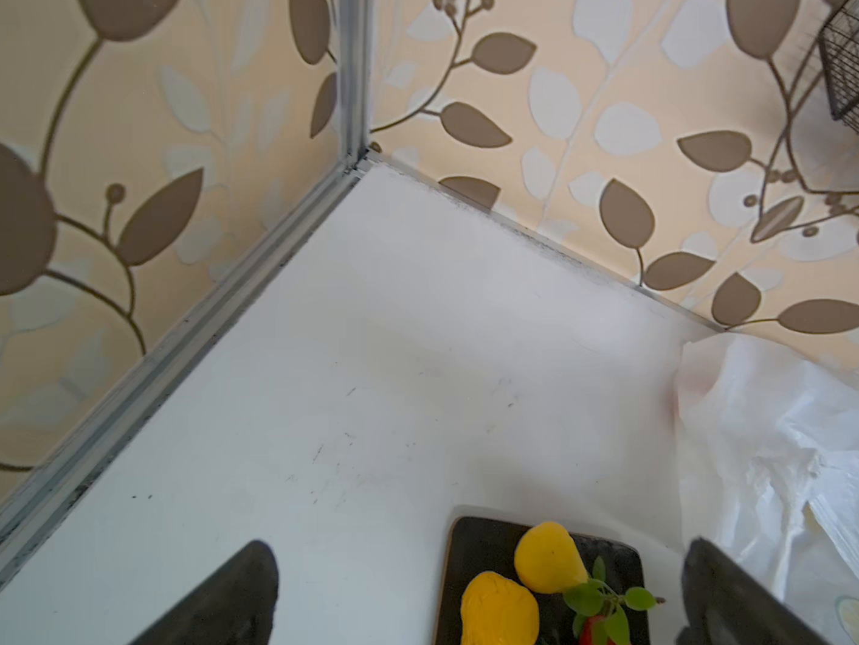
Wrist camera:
Question: The small yellow fruit at (x=548, y=558) width?
Answer: About 56 mm.

Question: Determine the distance from the yellow pear at (x=493, y=625) to the small yellow fruit at (x=548, y=558).
Answer: Straight line: 67 mm.

Question: From the camera, how far is the yellow pear at (x=493, y=625)?
Answer: Looks like 321 mm.

